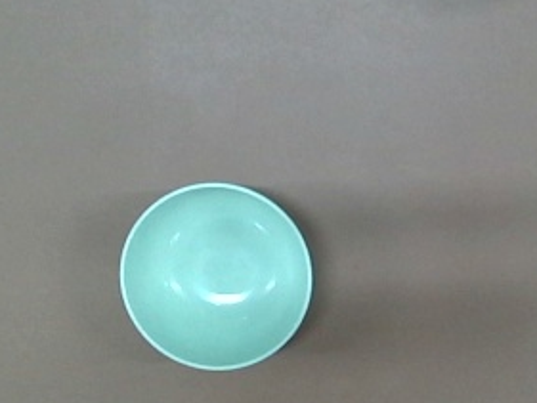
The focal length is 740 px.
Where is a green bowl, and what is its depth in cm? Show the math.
Pixel: (216, 270)
Edge pixels: (121, 276), (310, 276)
Size in the image = 310 - 121 = 189 px
Physical size ≈ 13.6 cm
Depth = focal length * physical size / size in the image = 740 * 13.6 / 189 = 53.2 cm
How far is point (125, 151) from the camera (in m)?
0.563
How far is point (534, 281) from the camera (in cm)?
56.9
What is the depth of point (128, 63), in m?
0.553
